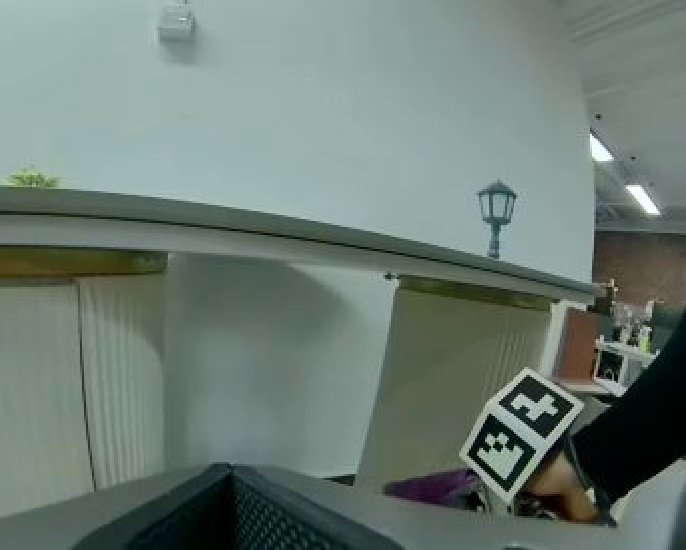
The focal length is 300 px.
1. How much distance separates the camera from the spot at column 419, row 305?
approx. 0.510 m
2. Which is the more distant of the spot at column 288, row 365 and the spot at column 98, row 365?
the spot at column 288, row 365
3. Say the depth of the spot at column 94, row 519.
approx. 0.042 m
